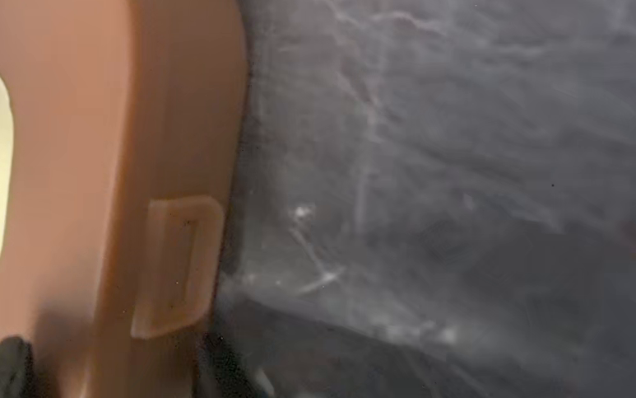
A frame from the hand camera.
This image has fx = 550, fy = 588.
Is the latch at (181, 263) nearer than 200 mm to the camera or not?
Yes
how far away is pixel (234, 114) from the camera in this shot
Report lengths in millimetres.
96
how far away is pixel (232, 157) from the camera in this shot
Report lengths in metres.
0.098
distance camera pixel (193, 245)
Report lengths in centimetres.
9.7
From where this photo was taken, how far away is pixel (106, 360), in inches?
3.5
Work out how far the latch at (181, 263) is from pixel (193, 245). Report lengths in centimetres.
0.3
